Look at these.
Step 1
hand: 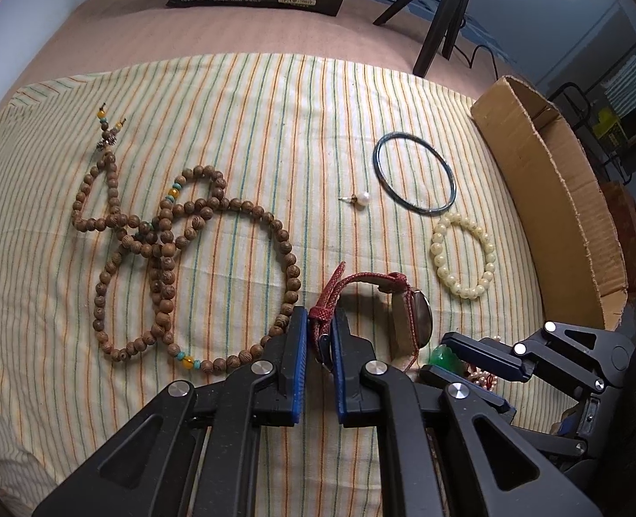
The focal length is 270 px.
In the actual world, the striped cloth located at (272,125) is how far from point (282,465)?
about 19.8 centimetres
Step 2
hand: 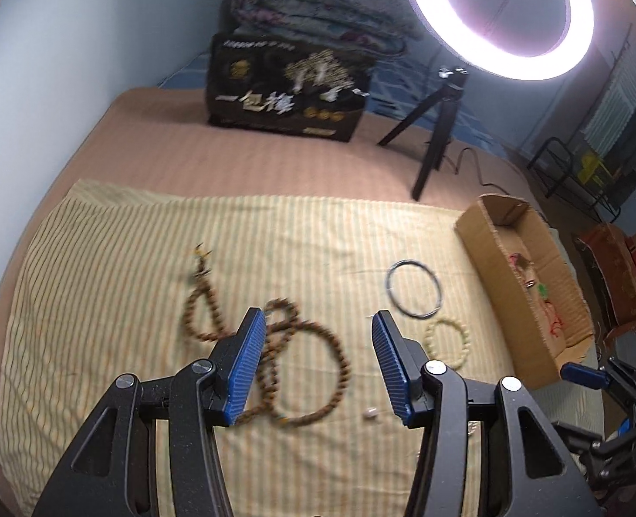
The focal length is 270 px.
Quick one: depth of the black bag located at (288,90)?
about 32.1 centimetres
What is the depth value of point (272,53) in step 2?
about 27.7 centimetres
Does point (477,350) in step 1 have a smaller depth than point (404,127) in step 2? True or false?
true
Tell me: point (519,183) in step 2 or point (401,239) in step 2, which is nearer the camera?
point (401,239) in step 2
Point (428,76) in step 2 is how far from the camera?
about 95.0 centimetres
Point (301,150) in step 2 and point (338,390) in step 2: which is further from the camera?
point (301,150) in step 2
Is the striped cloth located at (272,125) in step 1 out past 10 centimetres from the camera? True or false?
true
